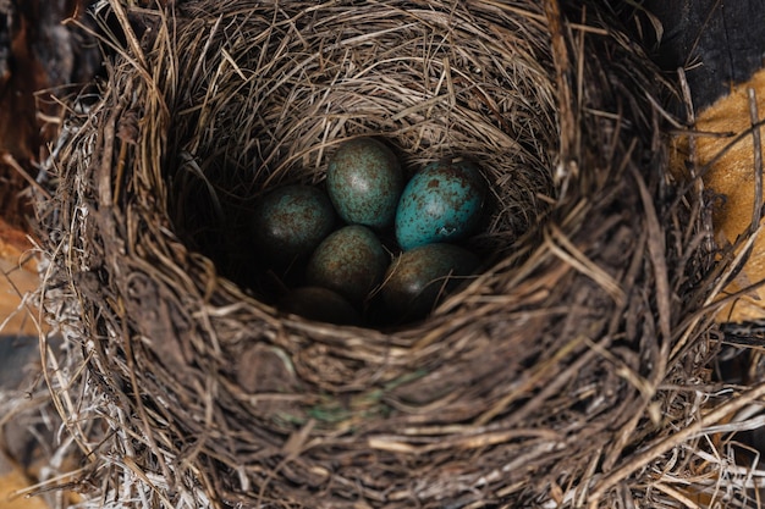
The longest measurement of the mottled egg at <425, 277> is around 27 millimeters.
